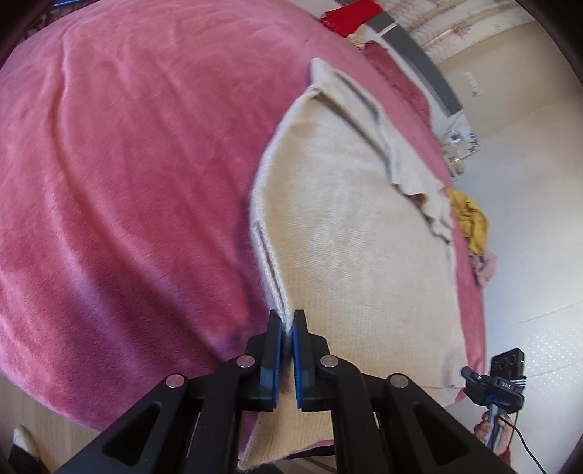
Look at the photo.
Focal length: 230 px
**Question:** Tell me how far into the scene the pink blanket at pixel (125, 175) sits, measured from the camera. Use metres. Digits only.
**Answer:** 0.114

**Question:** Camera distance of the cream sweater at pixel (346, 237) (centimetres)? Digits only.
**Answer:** 21.9

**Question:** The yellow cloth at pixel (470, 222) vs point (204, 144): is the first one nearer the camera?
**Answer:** no

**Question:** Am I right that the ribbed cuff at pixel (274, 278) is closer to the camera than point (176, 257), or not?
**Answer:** no

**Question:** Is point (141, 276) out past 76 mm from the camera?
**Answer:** yes

